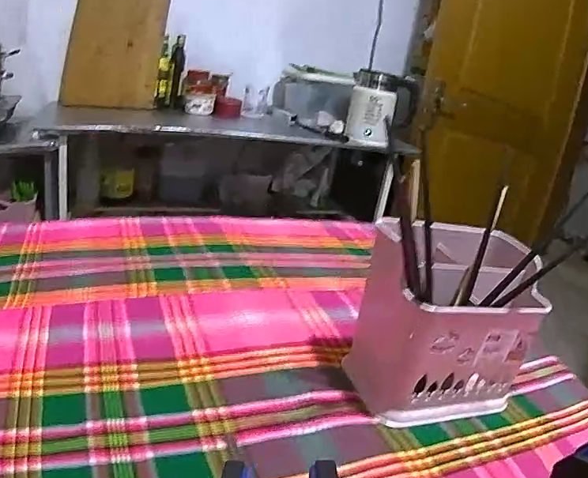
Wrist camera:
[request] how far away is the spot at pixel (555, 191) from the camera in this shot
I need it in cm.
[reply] 319.0 cm
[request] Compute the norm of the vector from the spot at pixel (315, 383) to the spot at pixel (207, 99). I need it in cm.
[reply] 134.5 cm
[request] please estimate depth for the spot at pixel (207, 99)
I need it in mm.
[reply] 1566 mm
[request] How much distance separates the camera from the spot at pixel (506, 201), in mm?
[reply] 1970 mm
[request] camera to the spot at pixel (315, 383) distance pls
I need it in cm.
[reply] 39.7 cm
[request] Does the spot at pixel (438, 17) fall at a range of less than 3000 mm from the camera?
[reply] yes
